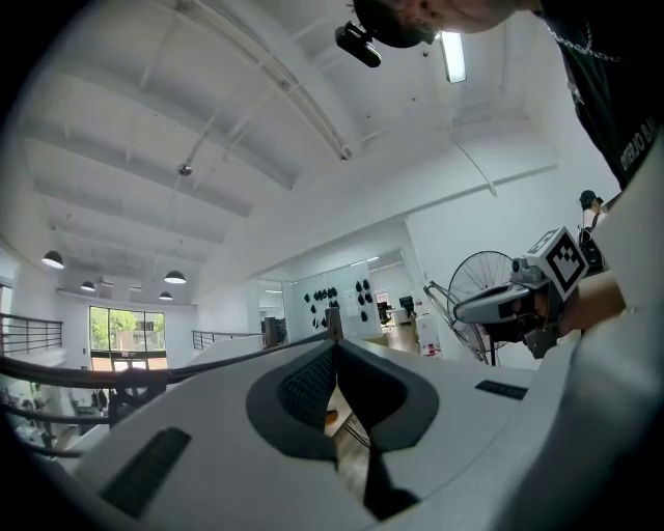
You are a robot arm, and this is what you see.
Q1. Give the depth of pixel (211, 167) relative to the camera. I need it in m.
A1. 1.974 metres

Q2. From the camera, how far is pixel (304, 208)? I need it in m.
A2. 2.421 metres

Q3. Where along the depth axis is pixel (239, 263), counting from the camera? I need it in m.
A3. 3.210 metres

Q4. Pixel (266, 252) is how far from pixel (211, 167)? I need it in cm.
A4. 180.0 centimetres

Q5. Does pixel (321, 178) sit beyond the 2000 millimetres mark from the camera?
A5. Yes

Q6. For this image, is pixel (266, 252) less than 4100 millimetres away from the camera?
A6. Yes

